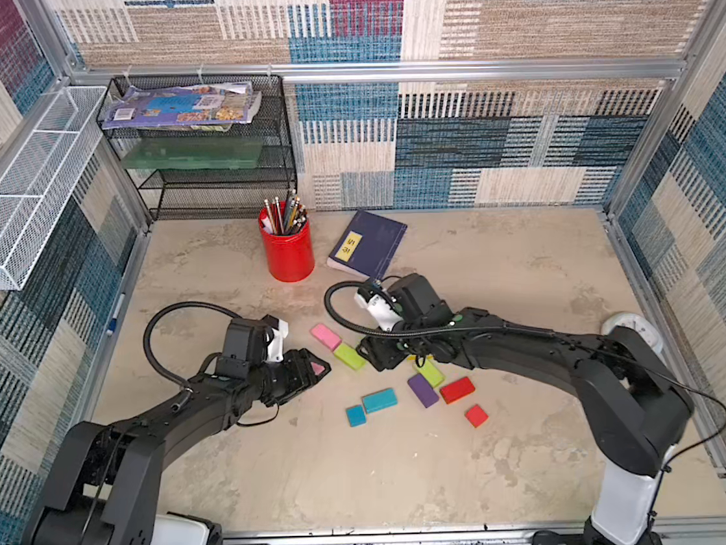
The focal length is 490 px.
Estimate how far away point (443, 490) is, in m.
0.829
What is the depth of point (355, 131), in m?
1.098
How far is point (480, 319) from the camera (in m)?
0.681
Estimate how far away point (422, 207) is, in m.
1.271
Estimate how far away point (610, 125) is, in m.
1.096
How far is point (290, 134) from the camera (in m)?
1.082
